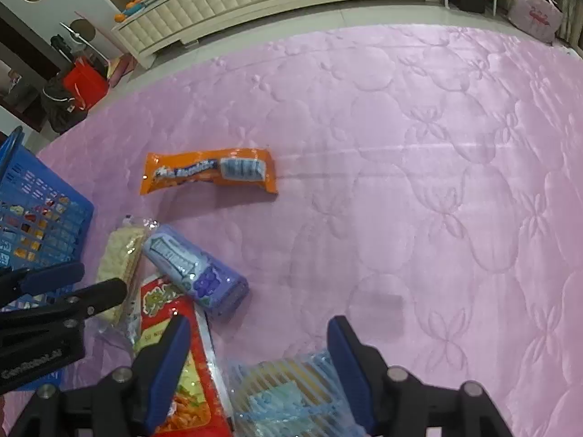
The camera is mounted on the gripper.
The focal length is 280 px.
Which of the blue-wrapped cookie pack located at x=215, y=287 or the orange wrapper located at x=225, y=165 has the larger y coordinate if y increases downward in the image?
the blue-wrapped cookie pack
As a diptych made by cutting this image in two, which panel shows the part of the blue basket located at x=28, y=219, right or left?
left
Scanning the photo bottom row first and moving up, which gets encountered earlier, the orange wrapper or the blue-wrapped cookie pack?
the blue-wrapped cookie pack
